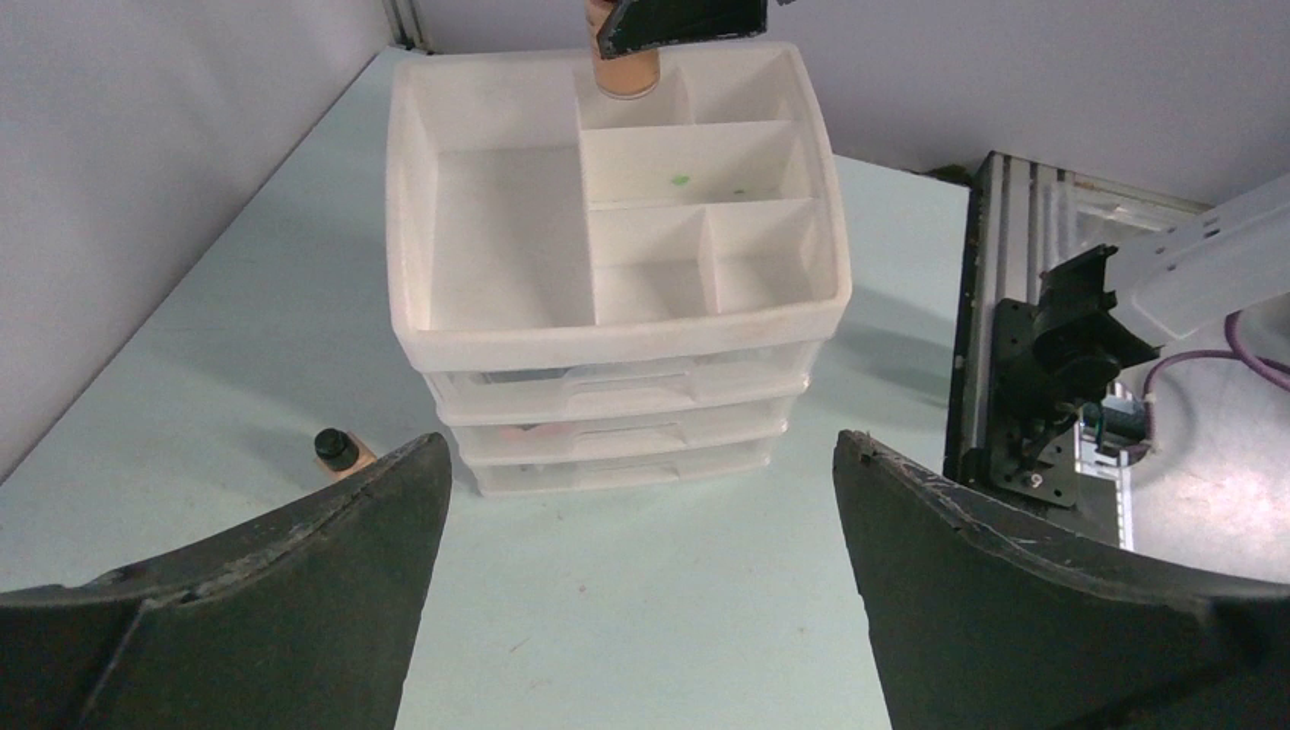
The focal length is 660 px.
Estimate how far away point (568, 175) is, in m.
0.406
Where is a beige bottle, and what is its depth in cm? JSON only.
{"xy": [624, 75], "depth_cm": 34.2}
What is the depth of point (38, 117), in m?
0.468
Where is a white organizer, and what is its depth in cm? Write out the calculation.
Position in the image: (615, 231)
Opposite edges: (390, 278), (848, 257)
Span in pixels = sqrt((848 - 390)**2 + (278 - 257)**2) = 458 px
Actual span ~ 23.0 cm
Distance from the camera = focal length * actual span / span in pixels = 660 * 23.0 / 458 = 33.1 cm
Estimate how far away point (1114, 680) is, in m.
0.060
